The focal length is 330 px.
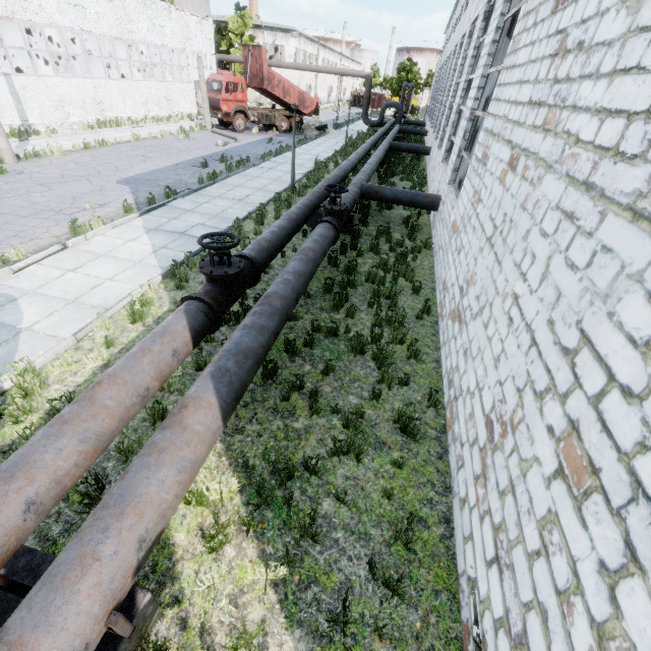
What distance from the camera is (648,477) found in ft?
5.40

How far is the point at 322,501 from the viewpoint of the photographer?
404 cm

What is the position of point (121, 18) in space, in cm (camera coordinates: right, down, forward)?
(-1460, -2195, 2330)

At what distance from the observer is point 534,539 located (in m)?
2.42

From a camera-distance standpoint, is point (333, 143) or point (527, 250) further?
point (333, 143)

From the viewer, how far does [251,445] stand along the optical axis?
15.0 ft

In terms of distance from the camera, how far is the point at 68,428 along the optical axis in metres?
3.10

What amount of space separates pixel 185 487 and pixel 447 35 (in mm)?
54599

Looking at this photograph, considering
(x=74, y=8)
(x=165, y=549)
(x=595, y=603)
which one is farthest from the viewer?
(x=74, y=8)

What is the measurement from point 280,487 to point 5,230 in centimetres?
1068

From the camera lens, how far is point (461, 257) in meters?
6.69

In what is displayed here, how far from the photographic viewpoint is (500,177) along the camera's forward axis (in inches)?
206

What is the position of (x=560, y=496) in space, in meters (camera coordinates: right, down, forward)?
(1.62, 1.18, 2.24)

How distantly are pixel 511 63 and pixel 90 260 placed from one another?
33.4ft

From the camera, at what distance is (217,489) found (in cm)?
386

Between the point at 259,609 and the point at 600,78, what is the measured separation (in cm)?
588

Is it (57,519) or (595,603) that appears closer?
(595,603)

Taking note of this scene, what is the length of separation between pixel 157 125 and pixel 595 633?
3355 centimetres

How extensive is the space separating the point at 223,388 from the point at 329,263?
6.17 meters

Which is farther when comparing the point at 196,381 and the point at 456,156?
the point at 456,156

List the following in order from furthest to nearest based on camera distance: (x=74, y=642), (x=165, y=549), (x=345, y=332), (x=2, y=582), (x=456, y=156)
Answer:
(x=456, y=156), (x=345, y=332), (x=165, y=549), (x=2, y=582), (x=74, y=642)

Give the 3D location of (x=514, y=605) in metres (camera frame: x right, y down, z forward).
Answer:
(1.44, 2.14, 2.48)

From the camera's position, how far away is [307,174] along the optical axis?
17703mm
